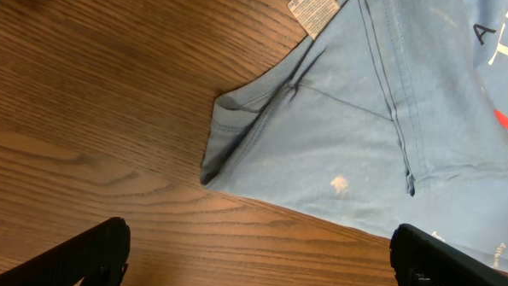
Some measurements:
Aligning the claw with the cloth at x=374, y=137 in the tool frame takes 9.0 cm to the right and 2.7 cm down.
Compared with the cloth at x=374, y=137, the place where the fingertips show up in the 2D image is lower.
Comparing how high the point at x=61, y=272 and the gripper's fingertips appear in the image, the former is lower.
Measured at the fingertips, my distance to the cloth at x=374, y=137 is 15.9 cm.
